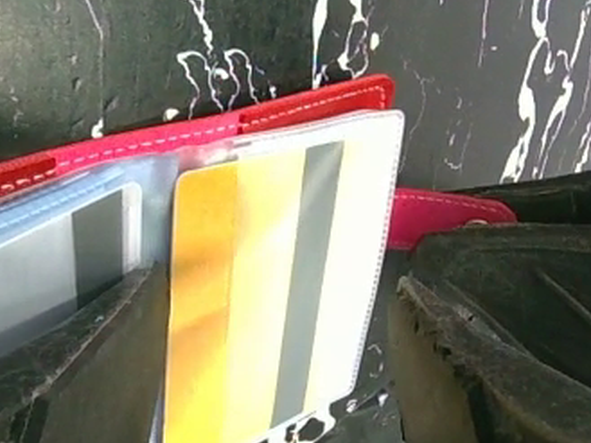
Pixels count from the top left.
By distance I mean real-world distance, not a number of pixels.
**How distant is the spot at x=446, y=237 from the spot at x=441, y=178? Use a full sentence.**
Between the spot at x=441, y=178 and the spot at x=446, y=237, the distance is 5.1cm.

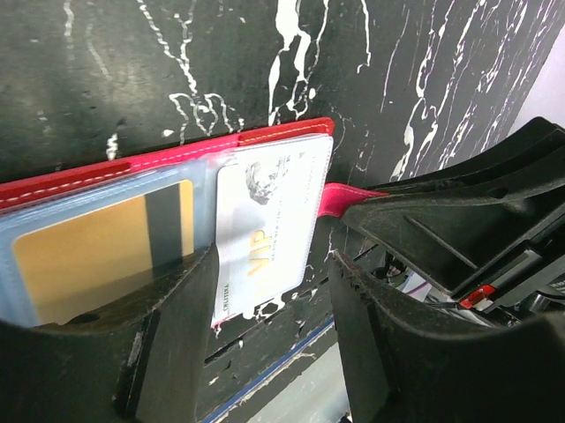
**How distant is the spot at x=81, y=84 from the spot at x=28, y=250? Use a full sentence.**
Between the spot at x=28, y=250 and the spot at x=81, y=84, the distance is 4.7cm.

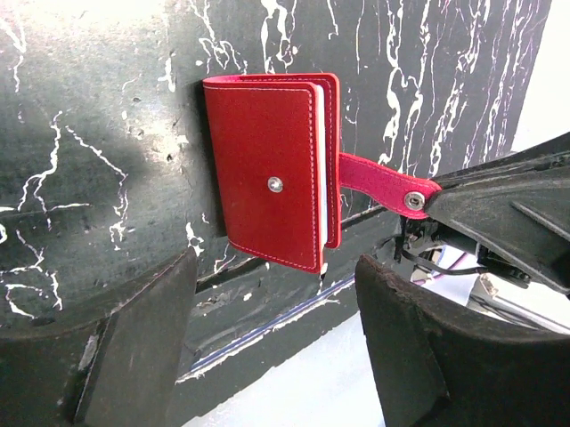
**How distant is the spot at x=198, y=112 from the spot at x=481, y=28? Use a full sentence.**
Between the spot at x=481, y=28 and the spot at x=198, y=112, the distance is 36.4cm.

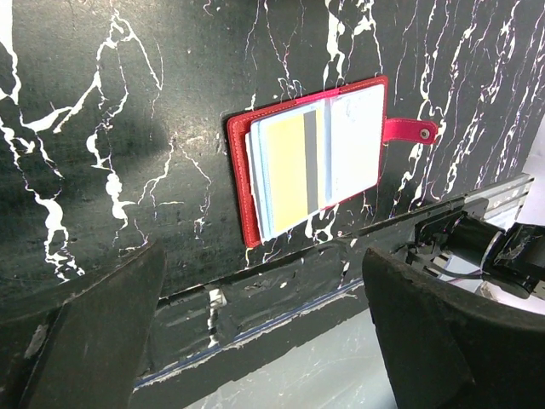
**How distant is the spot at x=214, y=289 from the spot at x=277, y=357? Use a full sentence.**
Between the spot at x=277, y=357 and the spot at x=214, y=289, the distance is 13.7cm.

